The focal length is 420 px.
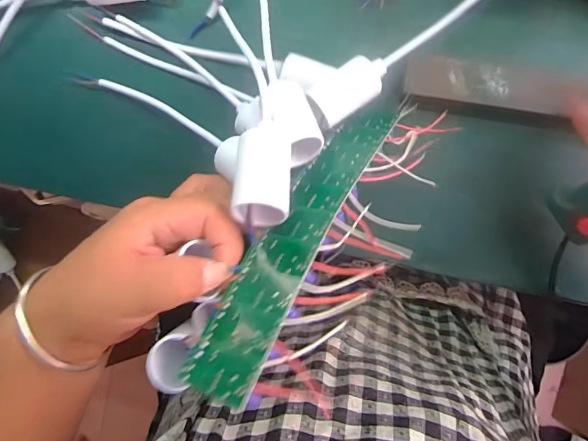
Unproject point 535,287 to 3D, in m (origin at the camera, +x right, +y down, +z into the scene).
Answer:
(0.179, 0.049, 0.313)

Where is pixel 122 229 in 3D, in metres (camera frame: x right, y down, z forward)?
(-0.085, 0.004, 0.209)

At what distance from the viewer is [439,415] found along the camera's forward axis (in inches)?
9.73

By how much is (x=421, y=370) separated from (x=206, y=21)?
0.303 metres

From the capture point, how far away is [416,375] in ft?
0.955

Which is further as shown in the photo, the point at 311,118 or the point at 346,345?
the point at 346,345

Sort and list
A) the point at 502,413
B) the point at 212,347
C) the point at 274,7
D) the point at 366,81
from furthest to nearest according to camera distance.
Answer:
1. the point at 274,7
2. the point at 502,413
3. the point at 366,81
4. the point at 212,347

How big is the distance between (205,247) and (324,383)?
0.385 feet

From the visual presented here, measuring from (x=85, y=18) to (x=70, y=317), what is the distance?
0.244m

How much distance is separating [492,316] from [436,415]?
0.681ft

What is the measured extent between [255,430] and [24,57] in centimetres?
33.0

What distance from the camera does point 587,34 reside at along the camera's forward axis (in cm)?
30.5

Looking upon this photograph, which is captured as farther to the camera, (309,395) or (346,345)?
(346,345)

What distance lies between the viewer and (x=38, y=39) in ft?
1.090

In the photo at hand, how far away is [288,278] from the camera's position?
0.667 feet

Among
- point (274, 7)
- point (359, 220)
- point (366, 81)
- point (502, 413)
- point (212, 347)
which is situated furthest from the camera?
point (274, 7)

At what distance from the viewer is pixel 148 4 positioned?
32.4cm

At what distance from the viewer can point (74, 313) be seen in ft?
0.652

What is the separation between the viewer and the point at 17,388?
0.231 metres

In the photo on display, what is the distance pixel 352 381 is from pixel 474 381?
0.114m

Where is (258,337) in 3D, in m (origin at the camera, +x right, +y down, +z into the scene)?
(-0.016, 0.053, 0.189)

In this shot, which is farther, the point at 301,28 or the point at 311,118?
the point at 301,28

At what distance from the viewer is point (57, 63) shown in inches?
13.10
